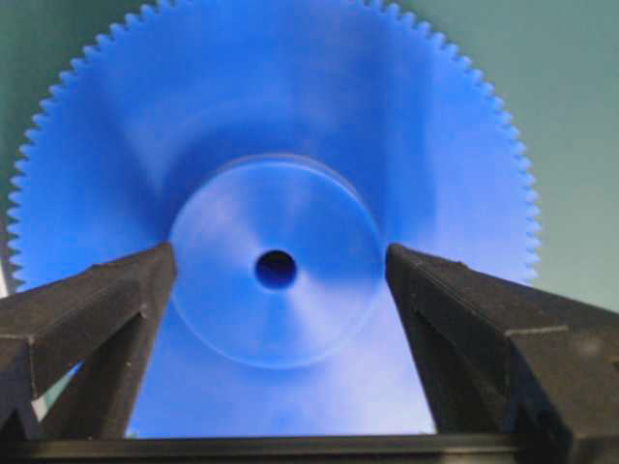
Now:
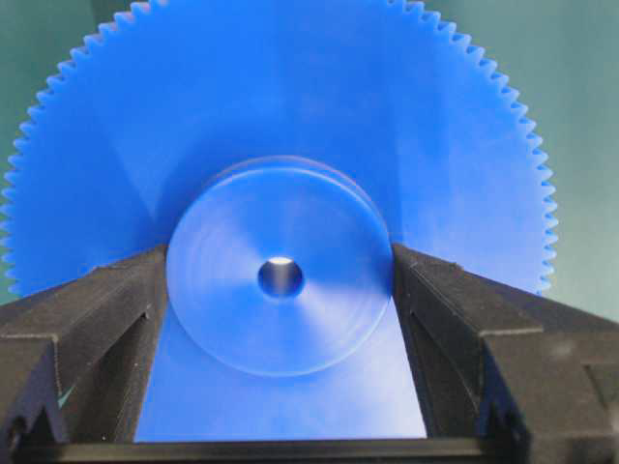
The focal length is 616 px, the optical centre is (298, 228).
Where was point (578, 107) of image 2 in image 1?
out of view
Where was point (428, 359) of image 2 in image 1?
on the gripper
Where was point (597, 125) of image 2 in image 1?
out of view
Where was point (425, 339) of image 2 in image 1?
on the gripper
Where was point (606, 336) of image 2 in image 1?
on the gripper
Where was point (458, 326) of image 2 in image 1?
on the gripper
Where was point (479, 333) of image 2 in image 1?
on the gripper
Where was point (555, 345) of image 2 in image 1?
on the gripper
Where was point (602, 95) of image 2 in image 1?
out of view
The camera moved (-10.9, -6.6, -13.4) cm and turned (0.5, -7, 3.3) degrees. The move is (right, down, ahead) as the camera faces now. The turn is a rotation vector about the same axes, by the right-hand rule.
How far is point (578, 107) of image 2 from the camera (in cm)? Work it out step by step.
Same point in image 1: out of view, so can't triangulate
Depth by eye ≈ 29.2 cm
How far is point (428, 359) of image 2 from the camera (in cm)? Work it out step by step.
Same point in image 1: it moves with the camera, so can't triangulate
Depth by eye ≈ 13.5 cm
